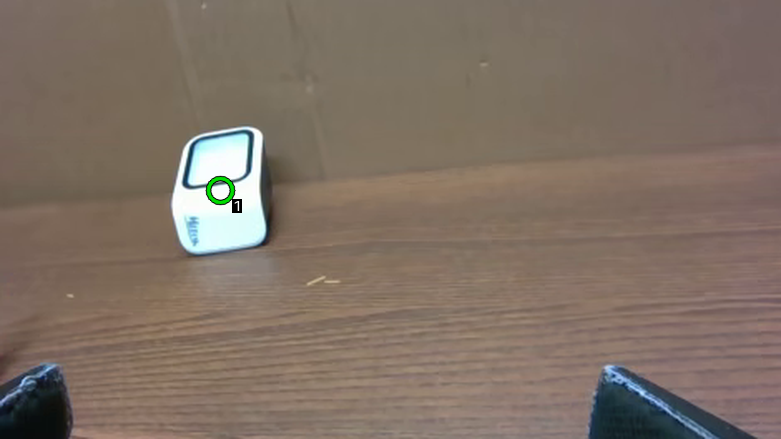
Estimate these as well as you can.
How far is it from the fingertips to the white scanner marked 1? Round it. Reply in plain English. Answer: 44 centimetres.
